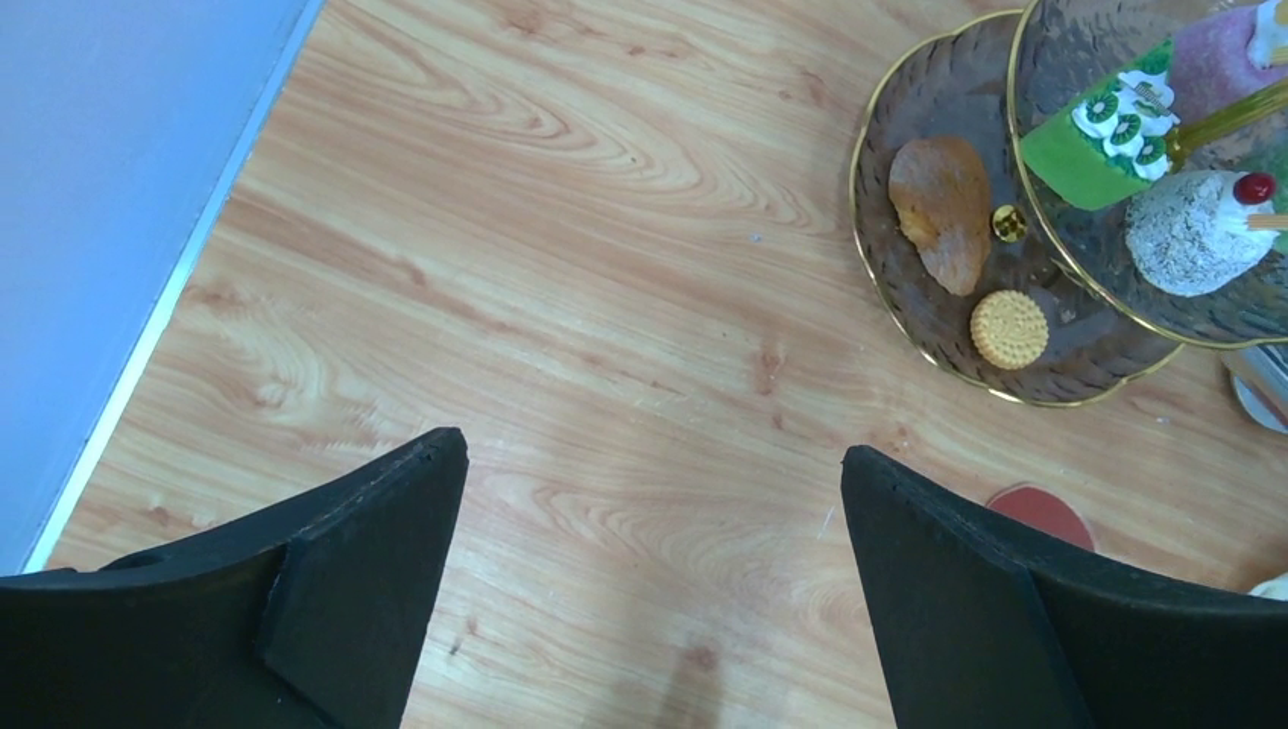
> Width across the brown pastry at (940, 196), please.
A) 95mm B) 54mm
B
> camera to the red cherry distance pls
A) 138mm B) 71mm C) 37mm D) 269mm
D
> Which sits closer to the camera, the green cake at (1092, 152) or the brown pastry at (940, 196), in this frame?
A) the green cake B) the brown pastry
A
